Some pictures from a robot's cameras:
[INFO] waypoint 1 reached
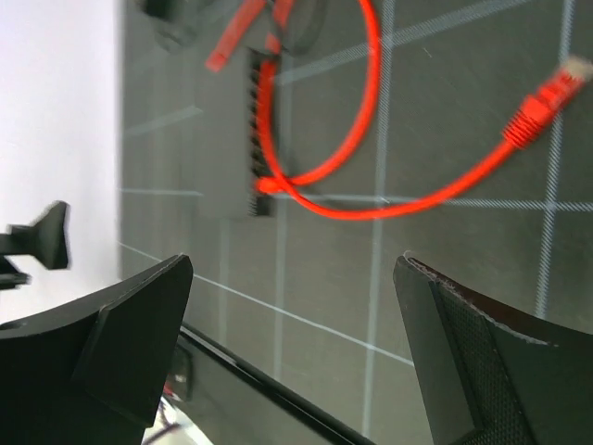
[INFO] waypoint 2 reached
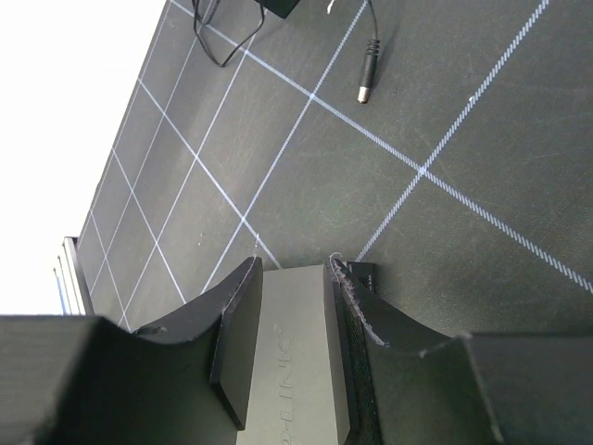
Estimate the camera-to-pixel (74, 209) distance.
0.601 m.
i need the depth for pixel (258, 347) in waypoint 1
0.375 m.
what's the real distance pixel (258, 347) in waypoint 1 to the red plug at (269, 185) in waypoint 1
0.170 m.
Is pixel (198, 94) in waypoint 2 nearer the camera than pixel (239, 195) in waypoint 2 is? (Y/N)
N.
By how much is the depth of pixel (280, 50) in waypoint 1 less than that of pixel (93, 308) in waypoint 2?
0.186 m.
